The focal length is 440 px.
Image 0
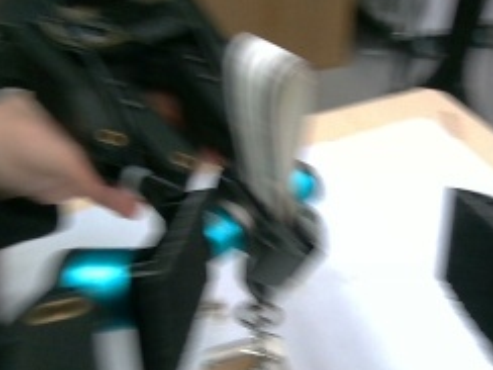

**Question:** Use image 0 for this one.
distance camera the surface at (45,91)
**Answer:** Looks like 15.1 centimeters.

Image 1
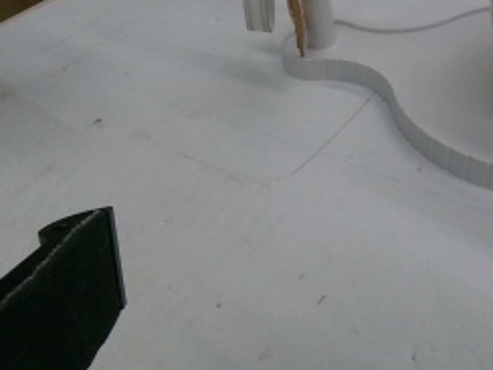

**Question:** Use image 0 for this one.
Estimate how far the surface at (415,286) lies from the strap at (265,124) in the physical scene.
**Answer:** 28.3 centimeters

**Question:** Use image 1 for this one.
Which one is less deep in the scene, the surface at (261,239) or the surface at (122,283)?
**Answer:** The surface at (122,283), I think.

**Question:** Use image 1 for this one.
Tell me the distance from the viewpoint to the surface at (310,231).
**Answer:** It's 20.6 centimeters away.

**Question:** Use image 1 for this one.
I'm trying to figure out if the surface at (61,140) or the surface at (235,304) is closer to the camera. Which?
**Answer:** Should be the surface at (235,304).

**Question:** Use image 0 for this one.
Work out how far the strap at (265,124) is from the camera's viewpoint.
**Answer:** About 14.5 centimeters.

